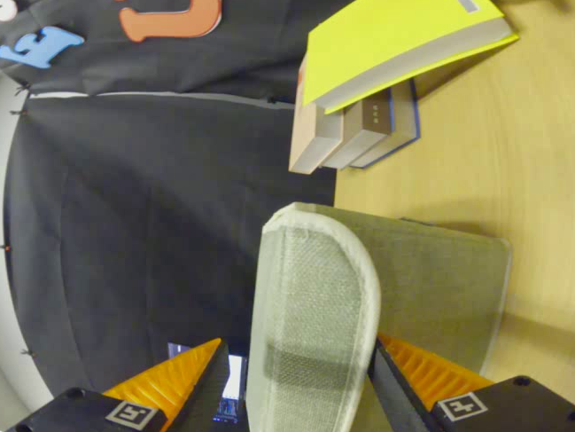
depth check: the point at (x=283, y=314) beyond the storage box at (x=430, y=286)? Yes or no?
No
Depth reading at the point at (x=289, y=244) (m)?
0.130 m
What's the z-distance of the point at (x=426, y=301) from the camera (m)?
0.150 m
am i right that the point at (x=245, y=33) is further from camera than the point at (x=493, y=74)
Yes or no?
Yes
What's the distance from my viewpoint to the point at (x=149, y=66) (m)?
0.686 m
